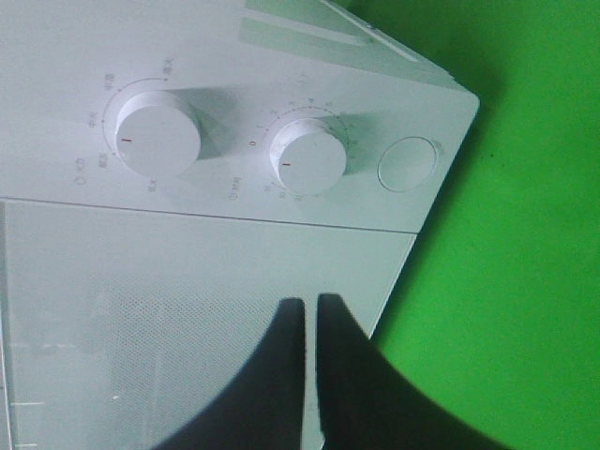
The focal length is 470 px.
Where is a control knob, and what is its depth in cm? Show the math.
Location: (308, 156)
Edge pixels: (284, 128), (330, 187)
Apparent size = √((330 − 284)² + (187 − 128)²) = 75 px
Physical size ≈ 3.8 cm
Depth = focal length × physical size / apparent size = 470 × 3.8 / 75 = 23.8 cm
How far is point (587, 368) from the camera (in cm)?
19.9
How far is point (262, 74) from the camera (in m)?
0.22
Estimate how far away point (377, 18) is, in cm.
39.3
